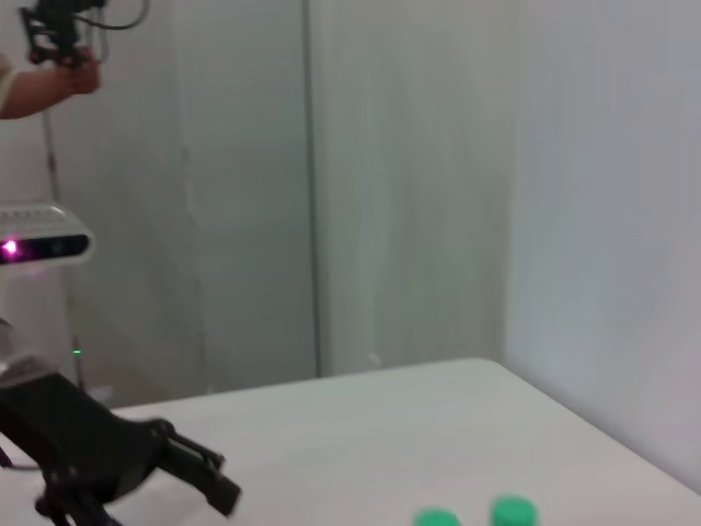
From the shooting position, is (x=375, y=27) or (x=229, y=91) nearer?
(x=375, y=27)

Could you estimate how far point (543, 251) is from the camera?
29.11 inches

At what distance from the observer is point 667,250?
0.56 m

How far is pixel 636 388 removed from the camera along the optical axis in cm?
62.0

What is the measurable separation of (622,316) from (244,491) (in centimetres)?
37.6

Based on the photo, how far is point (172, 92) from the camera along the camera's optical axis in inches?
65.23

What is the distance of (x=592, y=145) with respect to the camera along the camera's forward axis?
2.112 feet

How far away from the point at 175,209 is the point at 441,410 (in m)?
1.20

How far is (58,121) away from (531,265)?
1295 mm

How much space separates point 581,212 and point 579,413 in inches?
8.63

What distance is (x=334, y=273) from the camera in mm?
1606

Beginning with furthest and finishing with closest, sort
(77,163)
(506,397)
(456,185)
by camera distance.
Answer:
1. (77,163)
2. (456,185)
3. (506,397)

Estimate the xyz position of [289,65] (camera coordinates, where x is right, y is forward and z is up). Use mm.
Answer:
(-173, 1694, 508)

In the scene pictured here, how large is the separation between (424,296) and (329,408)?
0.43m

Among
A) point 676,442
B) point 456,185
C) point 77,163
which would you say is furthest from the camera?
point 77,163

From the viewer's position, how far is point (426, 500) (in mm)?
546

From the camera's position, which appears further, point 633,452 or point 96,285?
point 96,285

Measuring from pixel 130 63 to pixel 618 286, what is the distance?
4.489 ft

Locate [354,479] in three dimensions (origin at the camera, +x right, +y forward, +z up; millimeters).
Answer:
(-3, 574, -185)

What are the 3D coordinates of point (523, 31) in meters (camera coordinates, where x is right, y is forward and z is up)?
(0.184, 0.744, 0.260)

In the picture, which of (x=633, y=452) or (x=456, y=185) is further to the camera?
(x=456, y=185)

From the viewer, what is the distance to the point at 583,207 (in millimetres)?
665

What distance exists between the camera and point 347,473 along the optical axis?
584 millimetres
